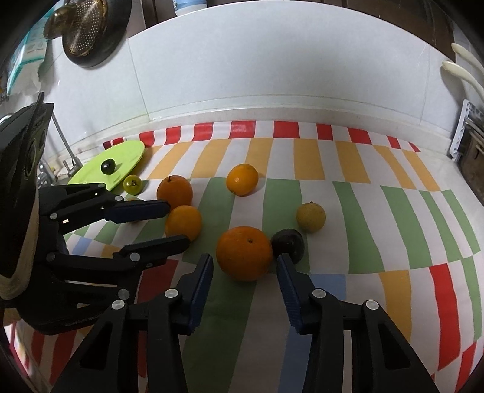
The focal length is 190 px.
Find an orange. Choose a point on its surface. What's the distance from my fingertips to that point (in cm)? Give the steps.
Where the fingertips would meet: at (246, 259), depth ≈ 12.9 cm
Orange: at (244, 251), depth ≈ 11.3 cm
Ahead = object depth − fingertip depth = 11.3 − 12.9 = -1.6 cm
Right of the fingertips ≈ -0.1 cm
Down from the fingertips ≈ -1.0 cm
Straight-line distance = √(ahead² + right² + down²) = √((-1.6)² + (-0.1)² + (-1.0)²) = 1.9 cm
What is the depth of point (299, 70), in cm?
23.6
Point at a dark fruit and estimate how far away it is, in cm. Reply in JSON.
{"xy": [288, 240], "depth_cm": 13.1}
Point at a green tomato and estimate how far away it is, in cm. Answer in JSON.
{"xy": [132, 184], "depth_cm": 21.0}
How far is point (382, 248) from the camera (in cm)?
13.4
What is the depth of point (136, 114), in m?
0.321
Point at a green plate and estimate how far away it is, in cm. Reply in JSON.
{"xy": [126, 154], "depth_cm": 30.6}
